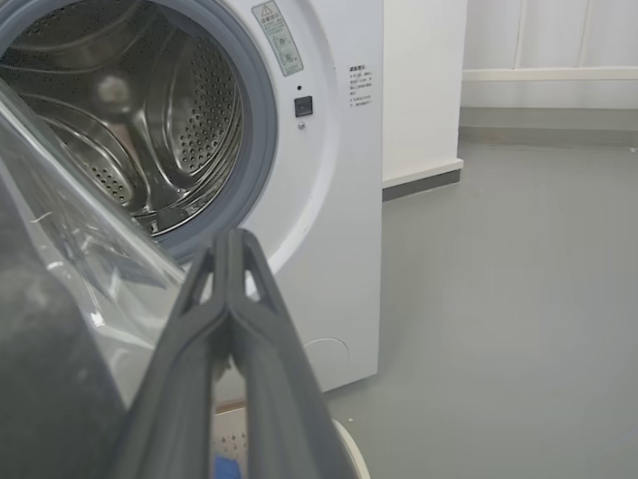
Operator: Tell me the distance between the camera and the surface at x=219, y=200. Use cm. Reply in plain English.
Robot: From the lens, the surface at x=219, y=200 is about 54.0 centimetres away.
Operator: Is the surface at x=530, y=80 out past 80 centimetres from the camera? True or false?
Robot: True.
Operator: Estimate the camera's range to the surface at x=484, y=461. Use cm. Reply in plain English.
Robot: The image puts the surface at x=484, y=461 at a depth of 66.2 centimetres.
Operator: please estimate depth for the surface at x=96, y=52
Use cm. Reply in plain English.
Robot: The surface at x=96, y=52 sits 69.5 centimetres from the camera.
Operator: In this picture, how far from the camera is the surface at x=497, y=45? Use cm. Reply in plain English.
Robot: The camera's distance to the surface at x=497, y=45 comes out to 183.9 centimetres.
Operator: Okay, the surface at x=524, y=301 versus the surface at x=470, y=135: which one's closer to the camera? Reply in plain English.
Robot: Looking at the surface at x=524, y=301 and the surface at x=470, y=135, what sits nearer the lens is the surface at x=524, y=301.
